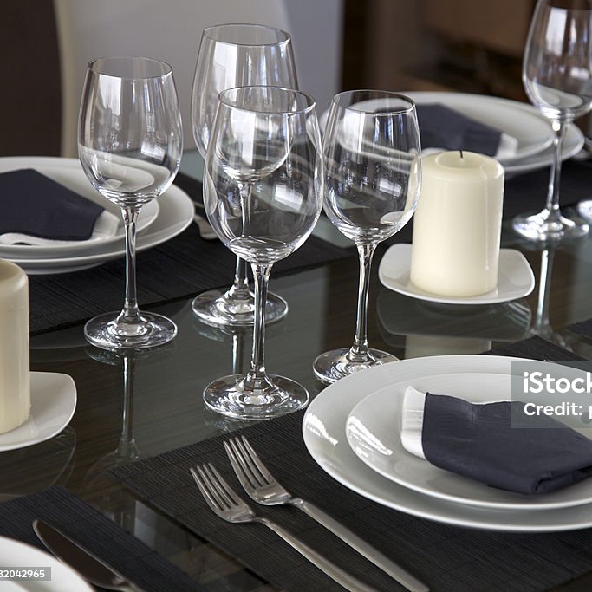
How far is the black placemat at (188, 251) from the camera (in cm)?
185.8
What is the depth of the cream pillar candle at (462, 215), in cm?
184.6
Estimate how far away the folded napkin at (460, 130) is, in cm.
215.4
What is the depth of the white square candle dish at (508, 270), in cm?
189.7
